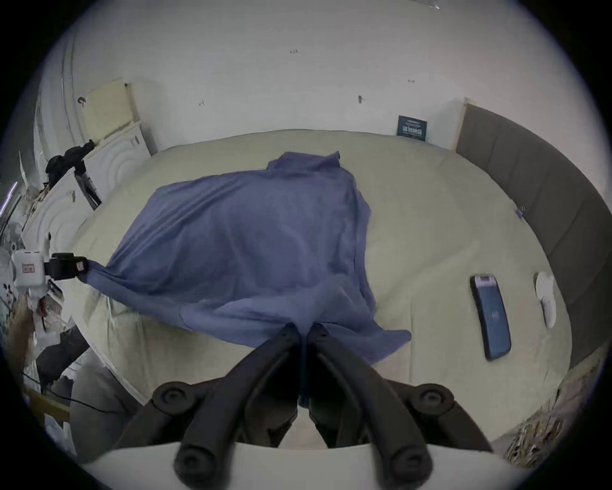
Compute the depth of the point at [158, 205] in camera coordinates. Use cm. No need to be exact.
Roughly 41 cm from the viewpoint.
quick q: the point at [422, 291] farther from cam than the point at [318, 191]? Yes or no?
No
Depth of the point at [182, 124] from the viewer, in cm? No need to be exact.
Estimated at 93 cm.
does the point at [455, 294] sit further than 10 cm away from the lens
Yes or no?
Yes
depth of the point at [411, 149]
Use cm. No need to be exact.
61 cm.
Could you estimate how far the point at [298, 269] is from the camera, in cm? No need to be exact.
About 26 cm from the camera.
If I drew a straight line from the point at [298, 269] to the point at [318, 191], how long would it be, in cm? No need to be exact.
It comes to 20 cm.
